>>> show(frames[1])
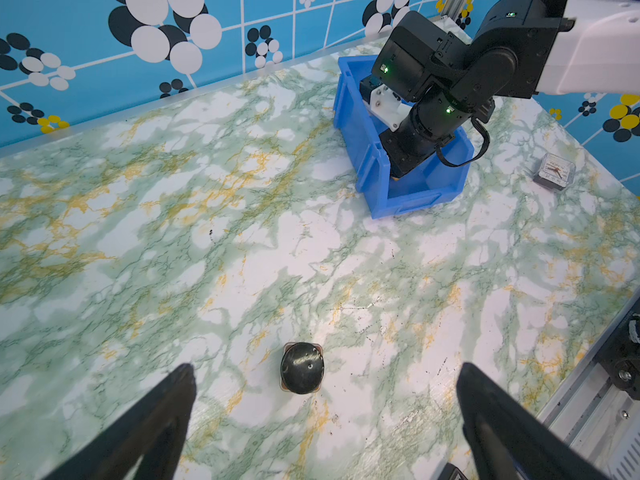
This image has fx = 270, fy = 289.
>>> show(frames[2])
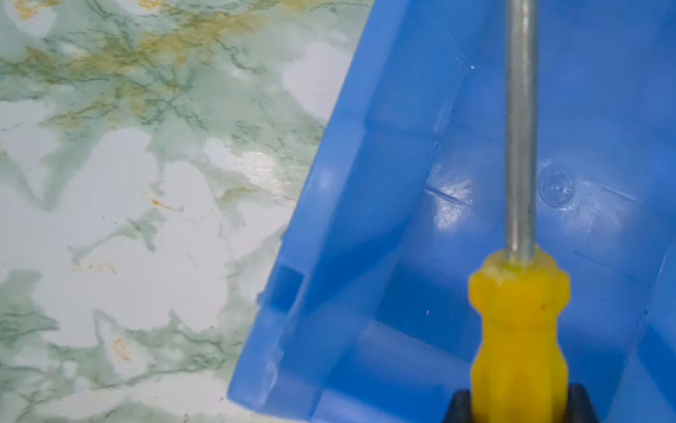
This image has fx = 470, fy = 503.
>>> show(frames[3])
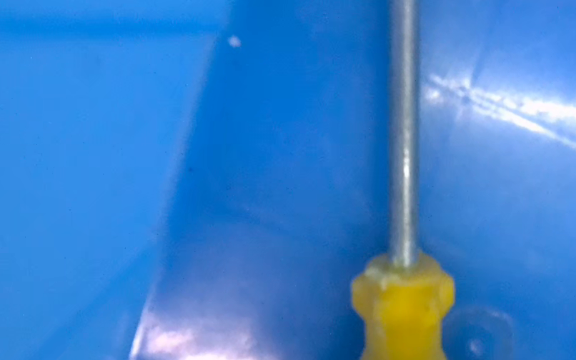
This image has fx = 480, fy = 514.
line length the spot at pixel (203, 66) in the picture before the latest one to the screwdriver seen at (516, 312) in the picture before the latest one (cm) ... 23.4
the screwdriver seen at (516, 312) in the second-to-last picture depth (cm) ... 7.2
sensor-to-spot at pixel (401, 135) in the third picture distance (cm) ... 7.7
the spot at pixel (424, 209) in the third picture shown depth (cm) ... 8.9
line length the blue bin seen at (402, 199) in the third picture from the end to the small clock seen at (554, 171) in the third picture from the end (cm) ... 37.0
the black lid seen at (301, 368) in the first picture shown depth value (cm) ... 26.9
